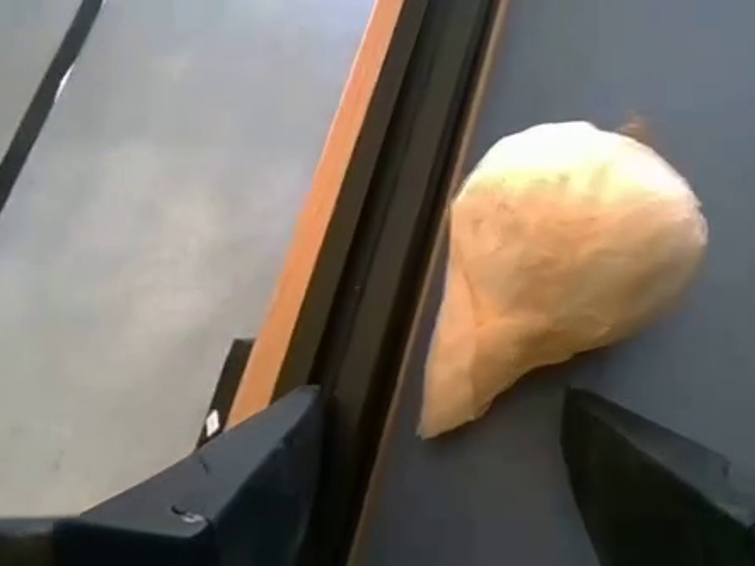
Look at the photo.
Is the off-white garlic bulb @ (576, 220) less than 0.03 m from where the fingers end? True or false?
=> false
